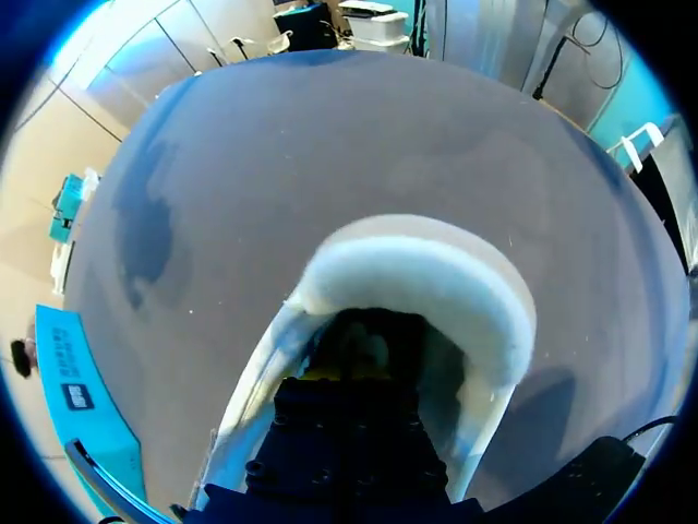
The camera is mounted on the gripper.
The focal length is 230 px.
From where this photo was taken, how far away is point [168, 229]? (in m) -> 0.195 m
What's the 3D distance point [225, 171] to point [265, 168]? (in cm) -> 5.1 cm
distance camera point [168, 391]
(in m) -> 0.151 m
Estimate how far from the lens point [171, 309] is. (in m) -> 0.170 m
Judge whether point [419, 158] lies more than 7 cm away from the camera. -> yes
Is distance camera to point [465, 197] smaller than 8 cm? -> no
